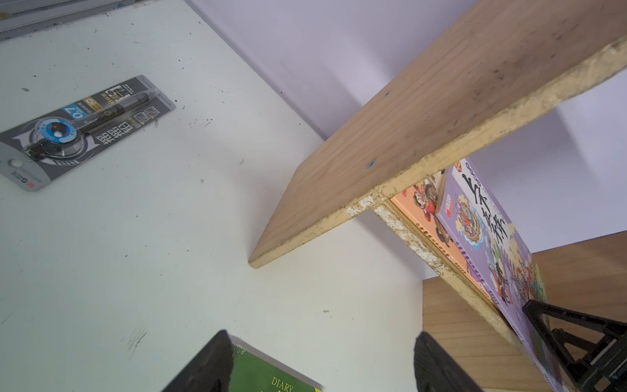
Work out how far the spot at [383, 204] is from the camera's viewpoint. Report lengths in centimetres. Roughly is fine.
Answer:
19 cm
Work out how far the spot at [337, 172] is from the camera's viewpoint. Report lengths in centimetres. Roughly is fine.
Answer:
27 cm
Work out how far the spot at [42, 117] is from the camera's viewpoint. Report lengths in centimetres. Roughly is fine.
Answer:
26 cm
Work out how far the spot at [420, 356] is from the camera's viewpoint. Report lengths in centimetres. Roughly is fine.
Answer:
9 cm
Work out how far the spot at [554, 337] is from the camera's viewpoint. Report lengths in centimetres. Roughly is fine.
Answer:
27 cm
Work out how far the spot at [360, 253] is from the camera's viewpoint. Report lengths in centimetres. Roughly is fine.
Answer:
48 cm
